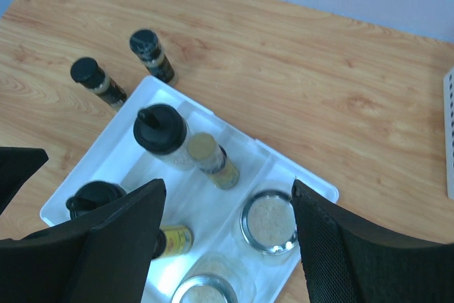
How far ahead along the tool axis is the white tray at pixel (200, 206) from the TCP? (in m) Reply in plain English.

The approach-axis offset between the TCP and the white tray at pixel (200, 206) is 0.117 metres.

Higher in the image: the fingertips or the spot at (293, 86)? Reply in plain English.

In the image, the spot at (293, 86) appears higher than the fingertips.

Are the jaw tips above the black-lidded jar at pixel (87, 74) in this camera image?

No.

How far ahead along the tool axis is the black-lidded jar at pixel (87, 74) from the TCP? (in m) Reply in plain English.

The approach-axis offset between the TCP and the black-lidded jar at pixel (87, 74) is 0.241 metres.

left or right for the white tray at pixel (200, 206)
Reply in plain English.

In this image, the white tray at pixel (200, 206) sits on the gripper's left.

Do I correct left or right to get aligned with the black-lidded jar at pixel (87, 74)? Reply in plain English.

To center on the black-lidded jar at pixel (87, 74), the arm must translate left.

